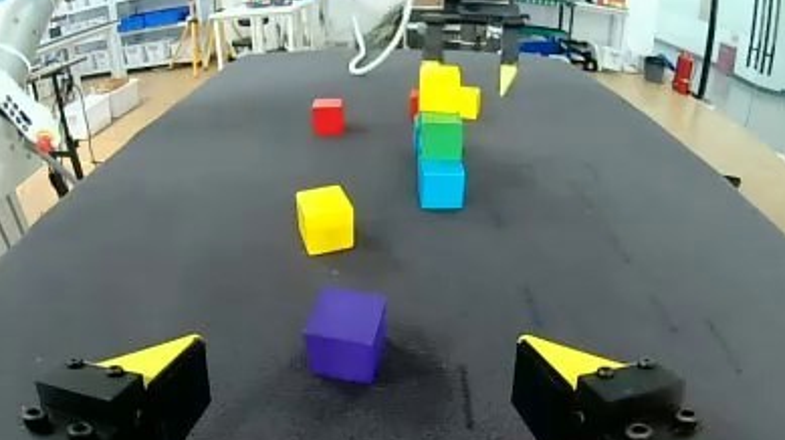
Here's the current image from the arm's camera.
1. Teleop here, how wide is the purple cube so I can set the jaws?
33 mm.
